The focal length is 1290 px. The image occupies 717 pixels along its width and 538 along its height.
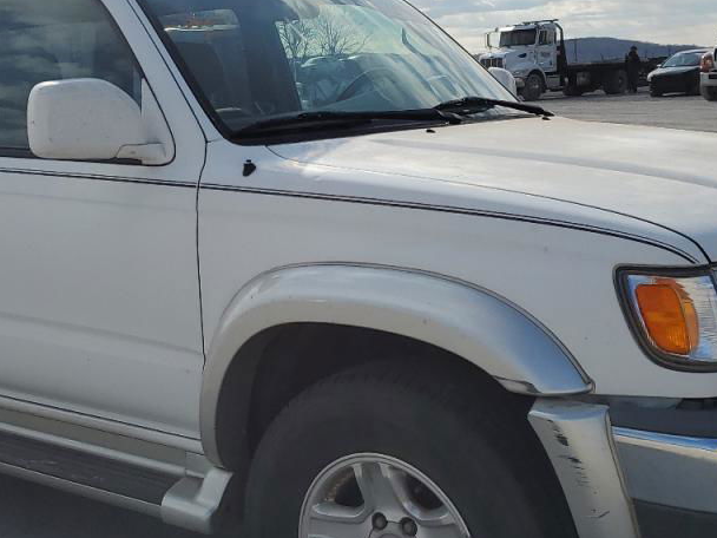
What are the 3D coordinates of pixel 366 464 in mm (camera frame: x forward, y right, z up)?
(3088, 18, -468)

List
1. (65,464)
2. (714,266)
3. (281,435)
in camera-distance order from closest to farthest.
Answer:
(714,266)
(281,435)
(65,464)

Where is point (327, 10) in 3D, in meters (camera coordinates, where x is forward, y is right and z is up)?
(4.18, -0.10, 0.83)

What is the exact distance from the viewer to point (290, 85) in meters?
3.79

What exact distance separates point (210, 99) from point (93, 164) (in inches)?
15.4

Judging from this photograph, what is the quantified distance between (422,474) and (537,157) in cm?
87

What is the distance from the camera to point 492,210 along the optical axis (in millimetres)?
2871

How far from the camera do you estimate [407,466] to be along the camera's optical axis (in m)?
2.98

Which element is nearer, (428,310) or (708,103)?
(428,310)

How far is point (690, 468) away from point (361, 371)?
819mm

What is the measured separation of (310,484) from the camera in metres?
3.17

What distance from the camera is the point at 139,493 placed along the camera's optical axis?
11.6 ft

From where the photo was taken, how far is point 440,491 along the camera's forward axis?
294 cm

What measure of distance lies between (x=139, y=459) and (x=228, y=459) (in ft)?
1.21

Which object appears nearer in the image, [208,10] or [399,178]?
[399,178]

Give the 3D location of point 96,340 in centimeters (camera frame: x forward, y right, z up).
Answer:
(369, -75, -20)

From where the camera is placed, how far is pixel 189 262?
3427 millimetres

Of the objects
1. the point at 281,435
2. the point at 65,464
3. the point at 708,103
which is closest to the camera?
the point at 281,435

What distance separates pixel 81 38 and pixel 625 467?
6.89ft

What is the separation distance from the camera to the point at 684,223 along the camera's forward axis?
9.02ft

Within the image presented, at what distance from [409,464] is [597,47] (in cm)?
3946

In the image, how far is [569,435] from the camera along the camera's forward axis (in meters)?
2.73

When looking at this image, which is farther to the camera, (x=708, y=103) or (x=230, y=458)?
(x=708, y=103)
